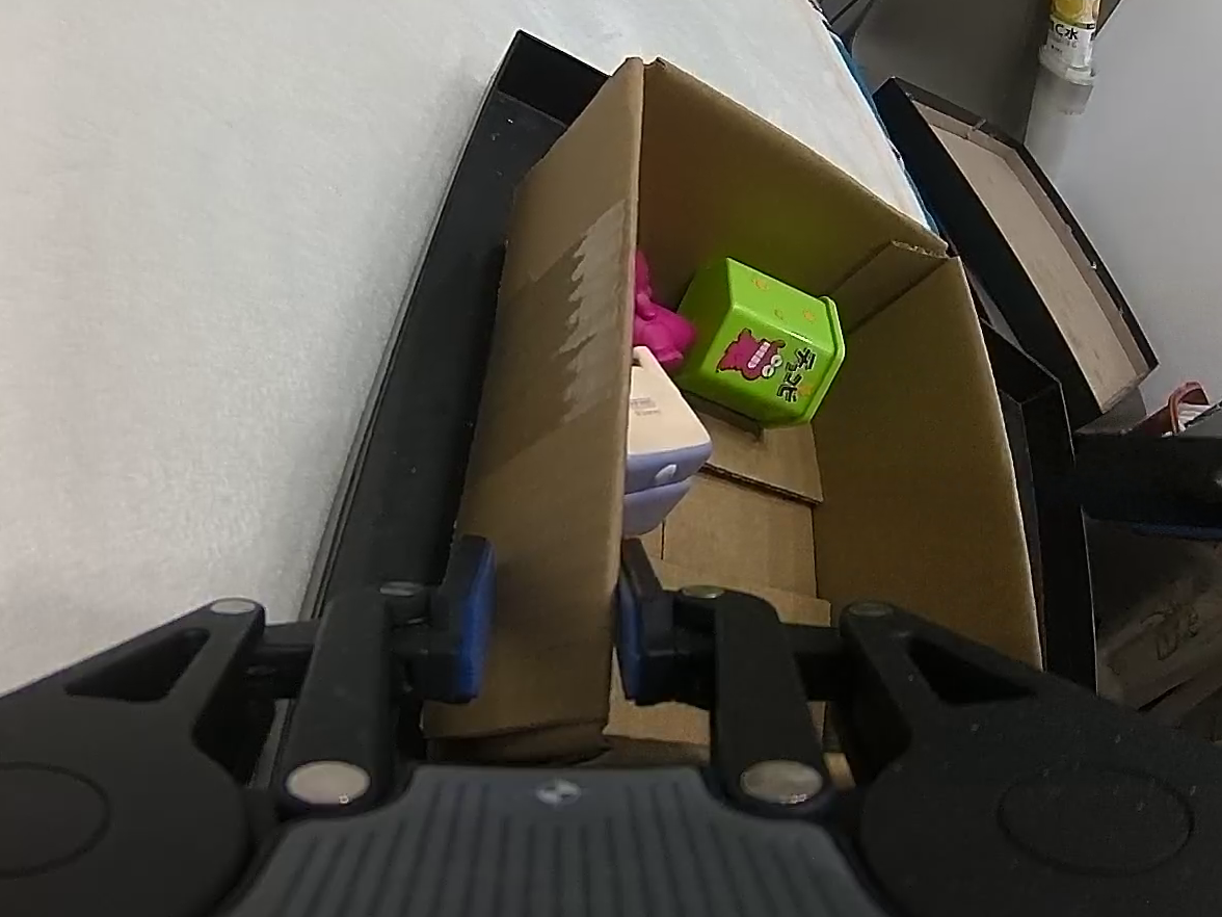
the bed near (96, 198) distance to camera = 22 centimeters
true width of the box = 6 centimeters
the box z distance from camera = 28 centimeters
